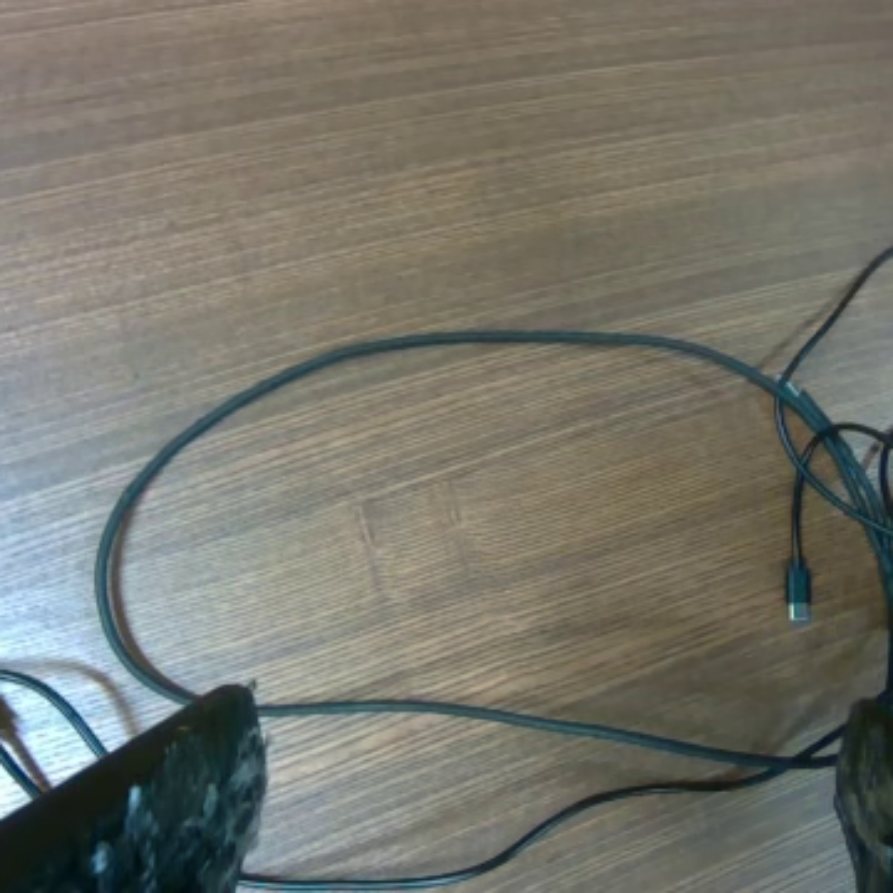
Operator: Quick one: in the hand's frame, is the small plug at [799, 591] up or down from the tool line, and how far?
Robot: 140 mm down
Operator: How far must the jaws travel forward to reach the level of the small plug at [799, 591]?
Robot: 219 mm
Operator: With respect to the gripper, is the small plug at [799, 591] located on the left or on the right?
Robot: Right
